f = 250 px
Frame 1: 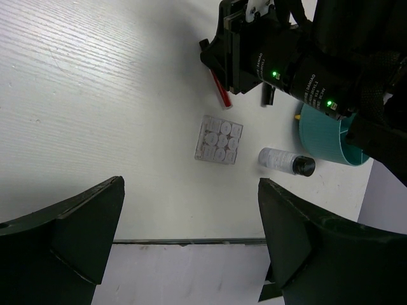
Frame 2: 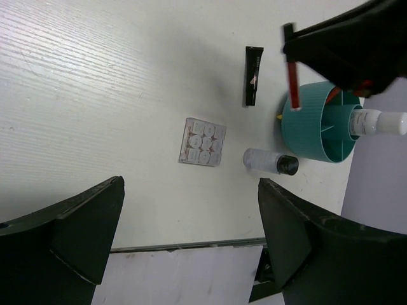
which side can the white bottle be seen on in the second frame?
right

